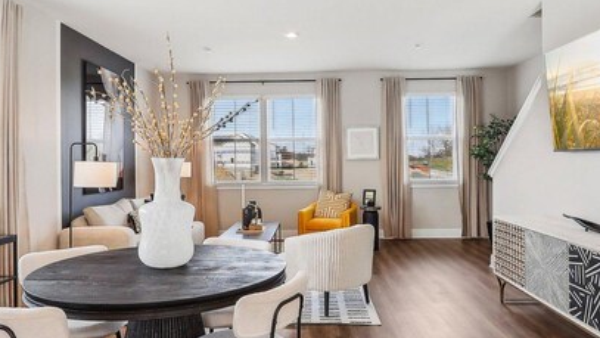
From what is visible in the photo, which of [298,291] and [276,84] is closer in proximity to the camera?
[298,291]

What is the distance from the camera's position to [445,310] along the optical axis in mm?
3724

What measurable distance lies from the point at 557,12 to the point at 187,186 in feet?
18.0

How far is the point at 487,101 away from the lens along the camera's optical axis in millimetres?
7136

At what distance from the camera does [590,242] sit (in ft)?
8.81

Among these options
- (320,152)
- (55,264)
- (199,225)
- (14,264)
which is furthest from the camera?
(320,152)

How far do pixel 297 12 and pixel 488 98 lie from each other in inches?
169

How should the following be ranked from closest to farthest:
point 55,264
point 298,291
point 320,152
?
point 298,291
point 55,264
point 320,152

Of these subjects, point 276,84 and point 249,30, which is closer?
point 249,30

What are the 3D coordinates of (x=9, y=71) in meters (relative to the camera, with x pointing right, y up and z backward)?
(-2.34, 0.78, -3.46)

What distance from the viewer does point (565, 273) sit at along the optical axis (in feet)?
9.52

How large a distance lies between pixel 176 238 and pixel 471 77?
248 inches

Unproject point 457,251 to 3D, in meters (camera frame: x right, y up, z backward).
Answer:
(2.23, -1.16, -6.10)

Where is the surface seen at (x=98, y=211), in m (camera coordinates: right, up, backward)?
(-2.18, -0.46, -4.65)

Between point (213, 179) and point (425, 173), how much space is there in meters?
3.57

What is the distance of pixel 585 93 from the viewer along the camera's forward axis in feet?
10.2

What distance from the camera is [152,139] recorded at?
2039mm

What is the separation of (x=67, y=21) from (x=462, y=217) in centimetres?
619

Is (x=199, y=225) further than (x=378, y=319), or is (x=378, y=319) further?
(x=199, y=225)

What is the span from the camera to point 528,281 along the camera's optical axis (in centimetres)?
338

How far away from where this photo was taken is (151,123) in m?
2.11

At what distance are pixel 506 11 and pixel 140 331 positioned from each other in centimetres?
432

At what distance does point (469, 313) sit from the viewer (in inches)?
143
